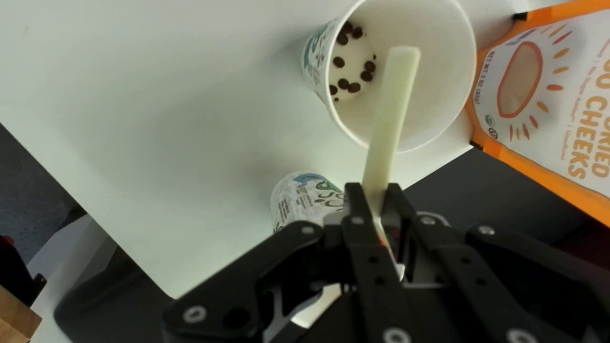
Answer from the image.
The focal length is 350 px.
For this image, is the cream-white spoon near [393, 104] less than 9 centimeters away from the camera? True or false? false
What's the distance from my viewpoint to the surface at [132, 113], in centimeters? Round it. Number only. 26
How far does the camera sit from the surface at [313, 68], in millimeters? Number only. 220
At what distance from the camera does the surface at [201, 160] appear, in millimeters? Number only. 290
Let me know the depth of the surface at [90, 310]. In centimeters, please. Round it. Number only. 62
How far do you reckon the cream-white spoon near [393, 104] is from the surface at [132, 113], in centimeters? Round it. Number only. 21
